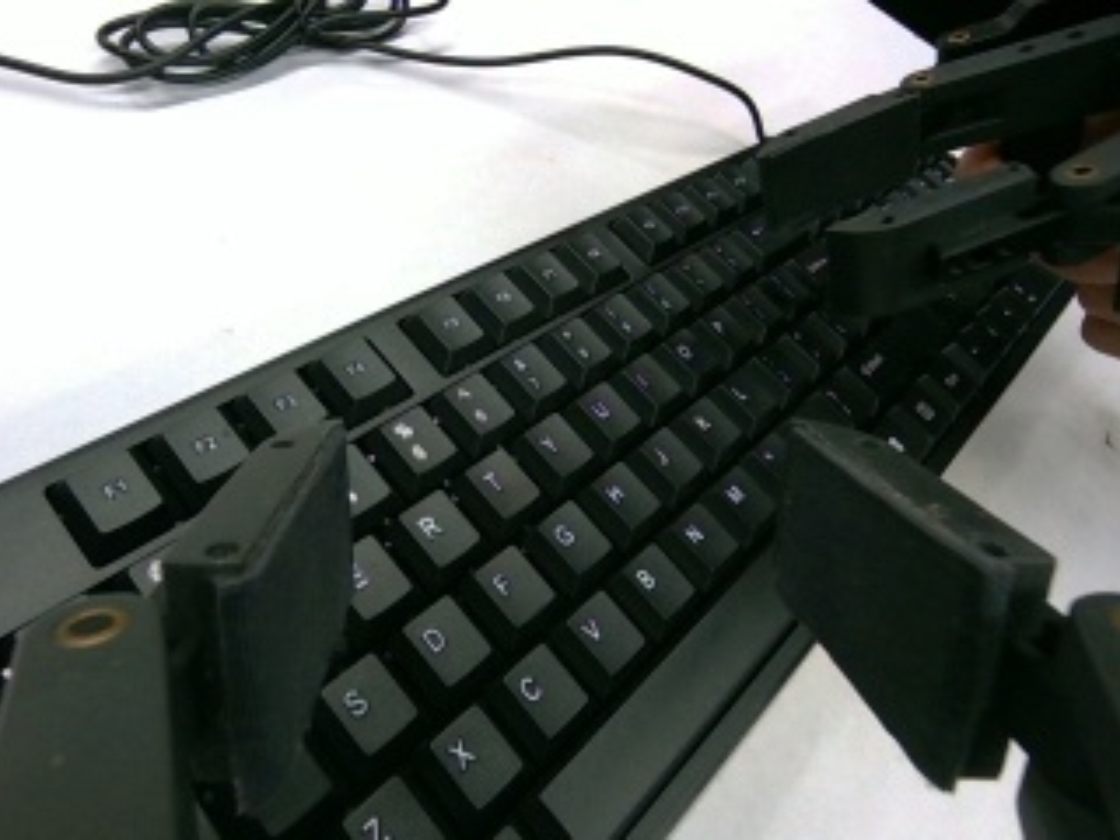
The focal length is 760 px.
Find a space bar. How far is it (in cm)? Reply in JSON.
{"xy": [593, 796], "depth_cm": 14.1}
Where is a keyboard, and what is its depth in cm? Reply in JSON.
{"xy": [561, 397], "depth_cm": 19.3}
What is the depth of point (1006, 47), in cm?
19.8
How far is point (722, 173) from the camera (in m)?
0.276
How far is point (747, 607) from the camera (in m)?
0.174
